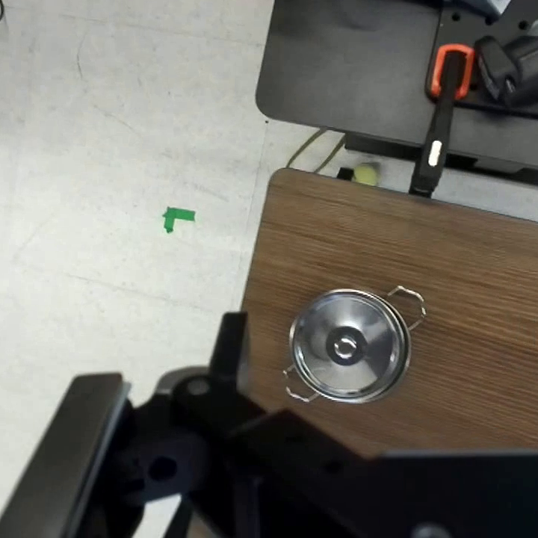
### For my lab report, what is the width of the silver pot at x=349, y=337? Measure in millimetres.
110 millimetres

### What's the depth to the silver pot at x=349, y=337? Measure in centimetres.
49.1 centimetres

